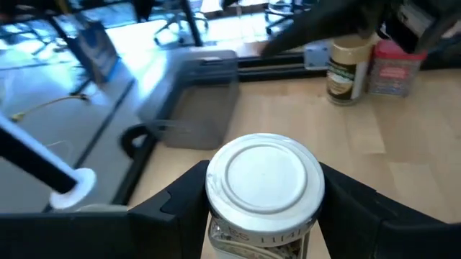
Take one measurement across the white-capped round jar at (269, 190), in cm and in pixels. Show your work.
Physical size ≈ 4.2 cm
Endpoints: (207, 190), (323, 190)
Size in the image = 323 - 207 = 116 px
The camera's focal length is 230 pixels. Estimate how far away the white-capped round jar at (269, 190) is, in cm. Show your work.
Distance from the camera = focal length · physical size / size in the image = 230 · 4.2 / 116 = 8.3 cm
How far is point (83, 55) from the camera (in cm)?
228.3
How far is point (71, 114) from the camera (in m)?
2.207
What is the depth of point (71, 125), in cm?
207.6
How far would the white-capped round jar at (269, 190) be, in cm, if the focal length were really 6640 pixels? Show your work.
Distance from the camera = focal length · physical size / size in the image = 6640 · 4.2 / 116 = 240.4 cm
